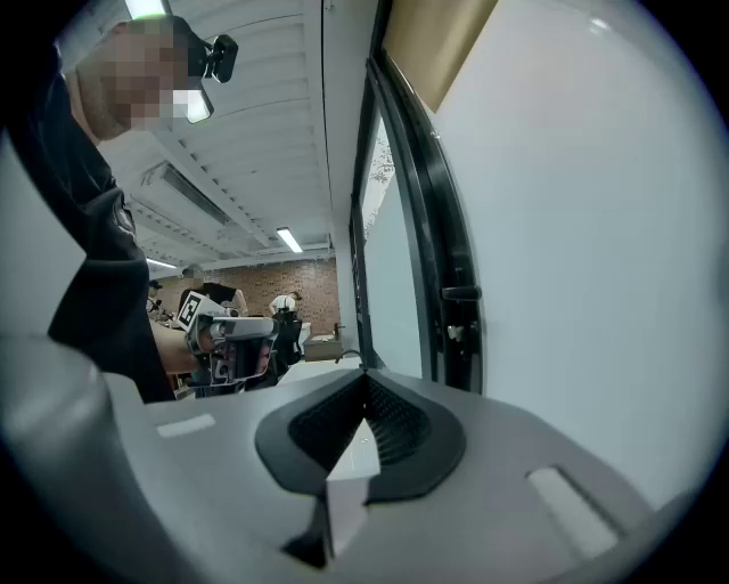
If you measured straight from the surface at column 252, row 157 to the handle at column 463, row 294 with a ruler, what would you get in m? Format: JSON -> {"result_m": 2.38}
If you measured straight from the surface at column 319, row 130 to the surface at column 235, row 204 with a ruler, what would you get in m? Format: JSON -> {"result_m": 1.90}
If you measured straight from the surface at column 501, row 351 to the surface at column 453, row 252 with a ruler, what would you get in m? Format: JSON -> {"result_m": 0.23}
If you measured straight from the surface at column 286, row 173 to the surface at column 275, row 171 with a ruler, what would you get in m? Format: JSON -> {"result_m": 0.15}
